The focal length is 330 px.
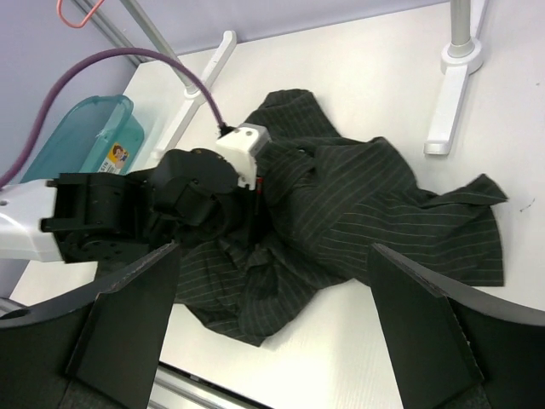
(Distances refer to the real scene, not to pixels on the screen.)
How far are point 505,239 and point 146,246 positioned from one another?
39.8 centimetres

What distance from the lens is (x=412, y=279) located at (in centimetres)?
10.2

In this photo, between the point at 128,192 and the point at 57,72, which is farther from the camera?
the point at 57,72

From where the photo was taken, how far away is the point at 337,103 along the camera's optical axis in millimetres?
589

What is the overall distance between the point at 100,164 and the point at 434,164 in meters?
0.617

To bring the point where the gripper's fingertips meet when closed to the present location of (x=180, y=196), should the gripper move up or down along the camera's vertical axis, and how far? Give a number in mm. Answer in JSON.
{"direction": "up", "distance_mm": 30}

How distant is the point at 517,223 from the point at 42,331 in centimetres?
46.3

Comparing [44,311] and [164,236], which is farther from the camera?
[164,236]

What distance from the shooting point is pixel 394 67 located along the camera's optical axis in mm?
572

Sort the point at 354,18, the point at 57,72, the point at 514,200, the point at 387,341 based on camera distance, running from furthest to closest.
the point at 57,72, the point at 354,18, the point at 514,200, the point at 387,341

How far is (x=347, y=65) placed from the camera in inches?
24.51

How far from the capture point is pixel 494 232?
0.371 meters

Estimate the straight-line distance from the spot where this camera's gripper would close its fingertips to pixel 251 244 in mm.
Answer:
273

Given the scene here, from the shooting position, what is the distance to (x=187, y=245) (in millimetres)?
348

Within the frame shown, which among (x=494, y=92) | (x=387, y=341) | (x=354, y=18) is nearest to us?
(x=387, y=341)

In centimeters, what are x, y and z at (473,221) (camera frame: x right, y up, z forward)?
(22.5, -1.6, 37.6)

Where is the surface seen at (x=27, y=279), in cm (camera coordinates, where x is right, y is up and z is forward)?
(-55.3, -15.8, 73.3)

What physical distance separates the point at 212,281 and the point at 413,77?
0.454 meters

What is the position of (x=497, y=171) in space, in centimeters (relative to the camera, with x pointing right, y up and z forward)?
(28.5, 4.7, 42.4)

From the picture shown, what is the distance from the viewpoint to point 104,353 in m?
0.085

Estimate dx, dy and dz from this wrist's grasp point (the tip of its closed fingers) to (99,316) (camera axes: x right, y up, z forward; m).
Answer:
(-0.043, -0.008, -0.066)

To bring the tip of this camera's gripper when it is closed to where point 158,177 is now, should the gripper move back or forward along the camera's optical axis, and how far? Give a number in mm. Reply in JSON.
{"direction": "forward", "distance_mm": 148}

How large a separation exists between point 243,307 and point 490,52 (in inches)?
20.93

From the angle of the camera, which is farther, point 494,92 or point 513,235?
point 494,92

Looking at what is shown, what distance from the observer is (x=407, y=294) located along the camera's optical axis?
0.106 meters

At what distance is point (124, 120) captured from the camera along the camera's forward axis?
0.709 metres

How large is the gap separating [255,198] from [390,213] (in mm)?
158
